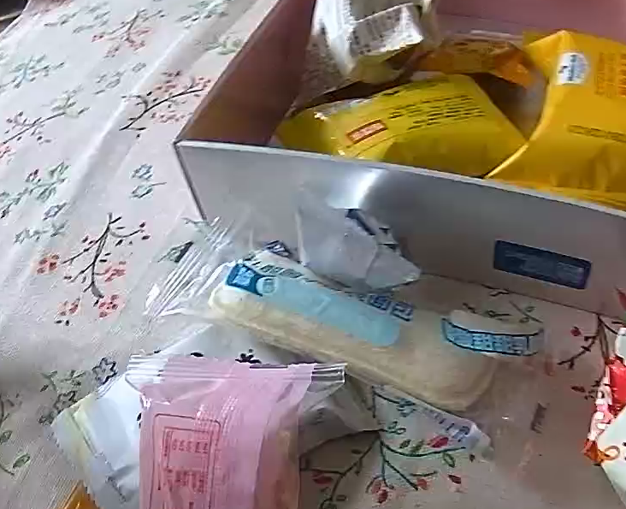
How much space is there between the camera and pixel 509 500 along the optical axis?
16.0 centimetres

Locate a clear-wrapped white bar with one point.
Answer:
[351,332]

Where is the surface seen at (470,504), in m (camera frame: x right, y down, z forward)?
(0.045, 0.065, 0.161)

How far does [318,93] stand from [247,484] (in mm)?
199

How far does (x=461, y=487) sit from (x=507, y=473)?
14mm

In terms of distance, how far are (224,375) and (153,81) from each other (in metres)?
0.26

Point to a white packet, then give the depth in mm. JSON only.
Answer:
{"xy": [103, 435], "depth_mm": 172}

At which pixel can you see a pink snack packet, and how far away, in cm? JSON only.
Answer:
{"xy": [214, 494], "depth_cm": 10.6}

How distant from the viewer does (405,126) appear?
0.755ft

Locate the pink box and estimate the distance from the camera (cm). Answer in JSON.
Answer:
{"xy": [522, 238], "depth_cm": 18.6}

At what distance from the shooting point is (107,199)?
0.914ft

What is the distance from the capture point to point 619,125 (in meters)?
0.19

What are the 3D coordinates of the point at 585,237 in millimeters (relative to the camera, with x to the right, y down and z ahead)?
(80, -8, 175)

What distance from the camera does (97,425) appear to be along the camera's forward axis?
175 mm

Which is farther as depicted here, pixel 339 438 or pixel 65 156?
pixel 65 156

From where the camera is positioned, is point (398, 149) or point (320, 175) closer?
point (320, 175)

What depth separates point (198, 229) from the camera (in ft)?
0.84

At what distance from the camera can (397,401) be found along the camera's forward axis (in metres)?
0.19

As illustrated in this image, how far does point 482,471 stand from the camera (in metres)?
0.17

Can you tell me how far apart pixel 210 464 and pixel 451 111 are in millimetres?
173

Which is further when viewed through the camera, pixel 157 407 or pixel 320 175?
pixel 320 175
